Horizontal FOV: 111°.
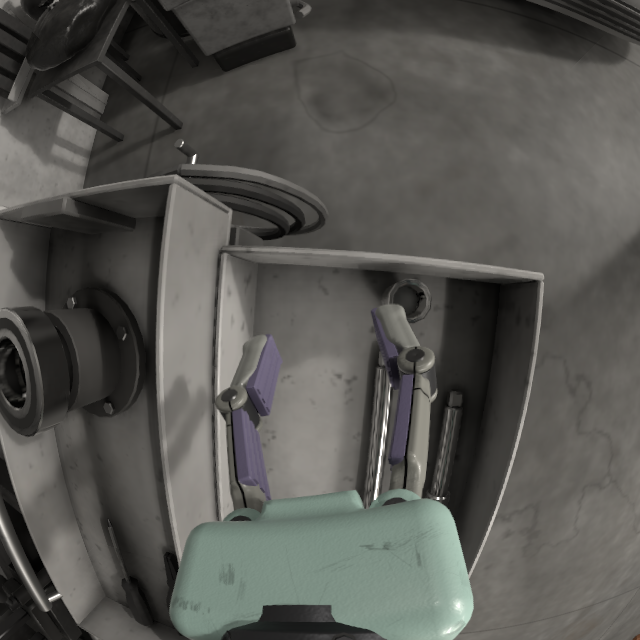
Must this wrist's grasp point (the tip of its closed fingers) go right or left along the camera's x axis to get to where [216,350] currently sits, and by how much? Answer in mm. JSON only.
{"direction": "left", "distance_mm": 72}

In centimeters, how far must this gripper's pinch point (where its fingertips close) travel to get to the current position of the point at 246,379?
3.2

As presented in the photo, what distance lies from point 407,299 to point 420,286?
1.08 inches

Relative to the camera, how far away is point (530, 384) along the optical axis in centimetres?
18.9

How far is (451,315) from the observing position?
0.855 ft

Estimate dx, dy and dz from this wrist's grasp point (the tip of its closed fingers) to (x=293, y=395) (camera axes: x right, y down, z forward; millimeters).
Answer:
(-25, 52, 154)

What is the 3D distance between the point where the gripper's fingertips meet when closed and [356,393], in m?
0.157

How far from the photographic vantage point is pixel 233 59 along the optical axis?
903 millimetres

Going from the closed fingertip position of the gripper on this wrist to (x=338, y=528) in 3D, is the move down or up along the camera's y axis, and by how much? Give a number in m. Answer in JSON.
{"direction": "down", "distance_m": 0.022}

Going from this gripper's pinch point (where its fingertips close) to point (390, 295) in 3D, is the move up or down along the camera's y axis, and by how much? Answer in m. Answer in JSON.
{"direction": "up", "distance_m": 0.028}

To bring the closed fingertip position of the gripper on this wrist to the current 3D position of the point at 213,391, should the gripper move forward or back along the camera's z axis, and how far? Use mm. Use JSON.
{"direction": "forward", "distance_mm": 95}

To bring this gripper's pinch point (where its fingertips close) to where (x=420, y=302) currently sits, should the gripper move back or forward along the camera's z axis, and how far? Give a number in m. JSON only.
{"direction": "forward", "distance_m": 0.081}

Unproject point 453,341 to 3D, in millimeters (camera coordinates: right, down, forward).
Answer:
(113, 18, 262)

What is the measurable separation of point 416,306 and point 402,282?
33mm

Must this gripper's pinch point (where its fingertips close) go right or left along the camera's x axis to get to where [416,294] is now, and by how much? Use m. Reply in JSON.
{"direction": "right", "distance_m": 0.063}

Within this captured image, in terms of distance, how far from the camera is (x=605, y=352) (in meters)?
0.860

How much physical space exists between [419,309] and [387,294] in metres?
0.024

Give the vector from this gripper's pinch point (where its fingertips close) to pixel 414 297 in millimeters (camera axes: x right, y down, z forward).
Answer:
(62, -29, 87)

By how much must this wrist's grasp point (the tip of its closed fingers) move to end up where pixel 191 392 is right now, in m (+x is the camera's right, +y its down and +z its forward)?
(-0.082, 0.031, 0.062)

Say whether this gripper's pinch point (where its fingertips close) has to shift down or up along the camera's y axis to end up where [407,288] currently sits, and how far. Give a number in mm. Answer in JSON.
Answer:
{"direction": "up", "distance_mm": 35}
